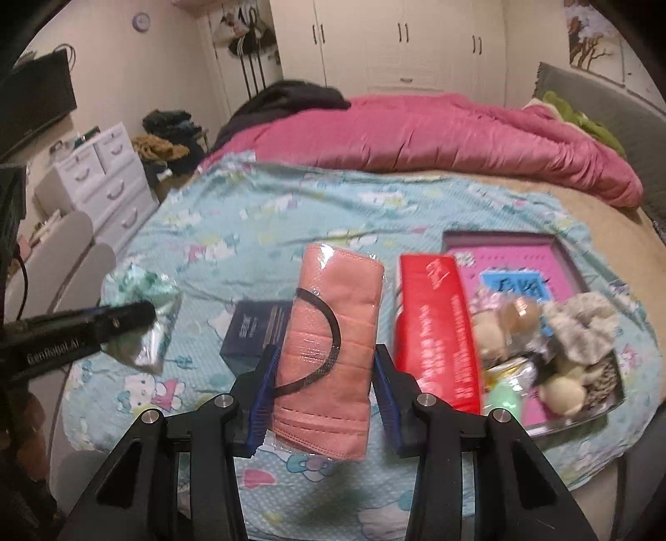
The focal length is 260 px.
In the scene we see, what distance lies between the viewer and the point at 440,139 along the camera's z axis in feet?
1.73

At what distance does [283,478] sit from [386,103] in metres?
1.53

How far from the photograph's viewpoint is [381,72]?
1817 millimetres

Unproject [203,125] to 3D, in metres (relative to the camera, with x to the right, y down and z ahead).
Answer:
(-1.419, -1.825, 2.270)

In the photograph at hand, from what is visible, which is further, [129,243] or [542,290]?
[129,243]

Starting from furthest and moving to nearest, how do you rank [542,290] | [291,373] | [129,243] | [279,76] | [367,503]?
[279,76] → [129,243] → [542,290] → [367,503] → [291,373]

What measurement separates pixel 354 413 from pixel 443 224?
0.41m

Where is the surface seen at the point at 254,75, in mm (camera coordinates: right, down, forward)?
(-890, -2545, 2244)

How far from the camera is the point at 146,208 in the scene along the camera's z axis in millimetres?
1190

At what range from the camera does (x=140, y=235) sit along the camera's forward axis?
50.8 centimetres

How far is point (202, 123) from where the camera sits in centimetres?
221.7

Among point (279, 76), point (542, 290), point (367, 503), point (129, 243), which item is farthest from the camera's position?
point (279, 76)

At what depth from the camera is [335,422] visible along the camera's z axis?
8.7 centimetres

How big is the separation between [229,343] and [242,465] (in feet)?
0.44

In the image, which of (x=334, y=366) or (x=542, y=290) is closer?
(x=334, y=366)

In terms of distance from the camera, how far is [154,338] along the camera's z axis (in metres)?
0.15

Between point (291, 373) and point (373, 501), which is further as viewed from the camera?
point (373, 501)

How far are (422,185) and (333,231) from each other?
23.8 centimetres

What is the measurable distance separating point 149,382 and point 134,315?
0.683 feet

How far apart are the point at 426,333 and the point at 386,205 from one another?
334 mm

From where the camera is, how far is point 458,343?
18.8 centimetres

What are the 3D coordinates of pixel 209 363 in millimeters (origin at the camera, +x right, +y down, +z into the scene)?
(-150, 99, 292)

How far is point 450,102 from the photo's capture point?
1.16 meters
